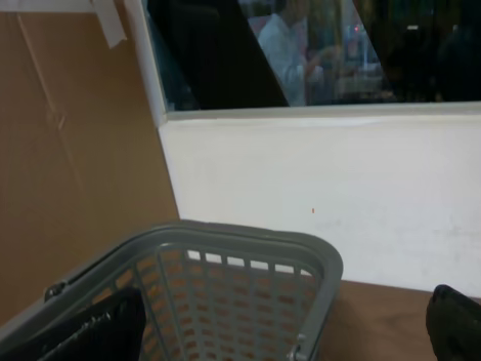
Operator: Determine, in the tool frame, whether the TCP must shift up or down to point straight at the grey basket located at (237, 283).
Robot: down
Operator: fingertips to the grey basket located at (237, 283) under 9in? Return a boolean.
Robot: false
